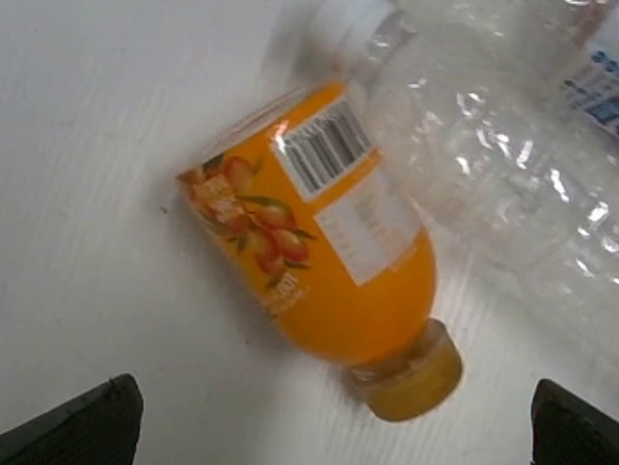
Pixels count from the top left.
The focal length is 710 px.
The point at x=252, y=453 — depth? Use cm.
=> 27.2 centimetres
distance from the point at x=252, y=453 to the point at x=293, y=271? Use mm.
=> 94 millimetres
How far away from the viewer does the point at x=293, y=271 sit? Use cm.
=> 21.8 centimetres
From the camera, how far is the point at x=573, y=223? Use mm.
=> 286 millimetres
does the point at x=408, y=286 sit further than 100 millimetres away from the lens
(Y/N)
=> Y
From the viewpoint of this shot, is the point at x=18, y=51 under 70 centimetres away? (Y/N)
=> Y
